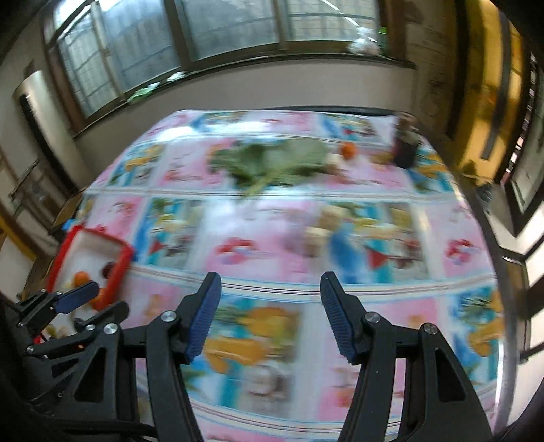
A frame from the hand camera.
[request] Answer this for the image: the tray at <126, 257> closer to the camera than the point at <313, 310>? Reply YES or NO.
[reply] NO.
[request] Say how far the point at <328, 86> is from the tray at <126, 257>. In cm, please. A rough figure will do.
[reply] It comes to 117cm.
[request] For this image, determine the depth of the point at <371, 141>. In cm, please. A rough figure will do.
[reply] Roughly 35cm from the viewpoint.
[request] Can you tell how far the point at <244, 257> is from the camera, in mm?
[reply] About 239mm from the camera.
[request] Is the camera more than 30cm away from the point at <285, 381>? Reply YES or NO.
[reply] NO.
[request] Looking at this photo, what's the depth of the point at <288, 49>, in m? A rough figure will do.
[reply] 0.85m.
